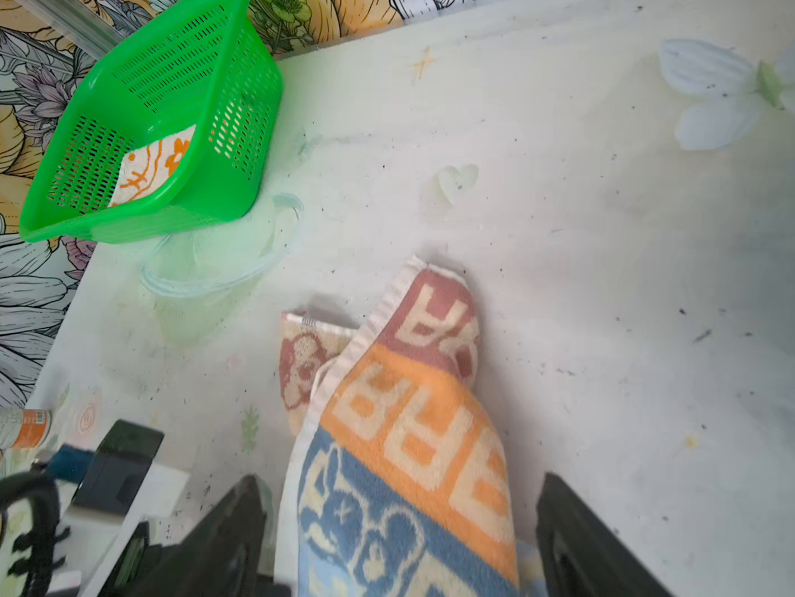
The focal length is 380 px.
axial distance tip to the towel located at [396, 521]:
49 millimeters
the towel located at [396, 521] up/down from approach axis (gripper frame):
down: 86 millimeters
